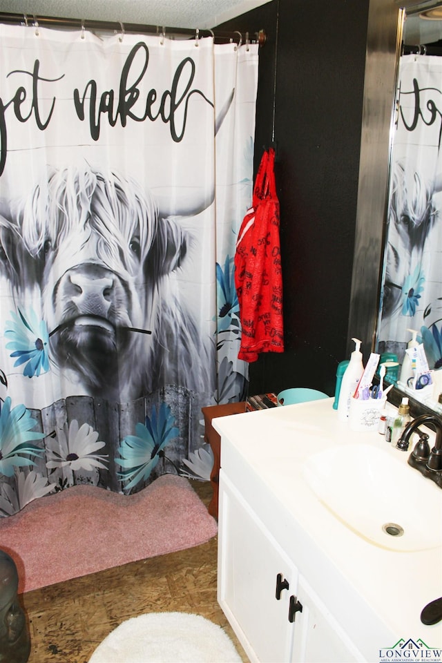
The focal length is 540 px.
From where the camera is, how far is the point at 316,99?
1925 millimetres

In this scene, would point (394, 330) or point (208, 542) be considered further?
point (208, 542)

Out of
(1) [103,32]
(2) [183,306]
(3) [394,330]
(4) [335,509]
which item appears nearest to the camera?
(4) [335,509]

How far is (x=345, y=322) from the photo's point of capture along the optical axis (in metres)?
1.90

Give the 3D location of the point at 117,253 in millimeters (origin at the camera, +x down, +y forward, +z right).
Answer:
(-324, 2275, -431)

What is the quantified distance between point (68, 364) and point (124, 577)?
0.91 metres

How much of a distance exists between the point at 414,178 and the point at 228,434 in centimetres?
92

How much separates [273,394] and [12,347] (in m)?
1.10

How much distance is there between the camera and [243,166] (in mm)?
2355

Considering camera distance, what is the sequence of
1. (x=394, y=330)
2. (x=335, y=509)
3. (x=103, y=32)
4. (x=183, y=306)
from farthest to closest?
(x=183, y=306), (x=103, y=32), (x=394, y=330), (x=335, y=509)

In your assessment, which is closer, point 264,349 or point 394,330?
point 394,330

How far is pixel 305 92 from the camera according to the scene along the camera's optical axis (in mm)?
1987

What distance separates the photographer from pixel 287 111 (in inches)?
83.4

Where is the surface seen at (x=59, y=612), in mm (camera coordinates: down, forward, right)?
(1020, 1979, -588)

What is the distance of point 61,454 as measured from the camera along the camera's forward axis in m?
2.52

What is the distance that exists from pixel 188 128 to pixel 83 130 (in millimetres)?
417

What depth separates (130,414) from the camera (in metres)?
2.49

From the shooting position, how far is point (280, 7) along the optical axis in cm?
207

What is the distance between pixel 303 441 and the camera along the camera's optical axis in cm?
159

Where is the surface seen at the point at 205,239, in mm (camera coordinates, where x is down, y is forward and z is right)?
(-394, 2344, -67)

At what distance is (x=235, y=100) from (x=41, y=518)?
6.57ft

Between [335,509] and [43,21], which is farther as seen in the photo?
[43,21]

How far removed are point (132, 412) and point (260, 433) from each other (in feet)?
3.33
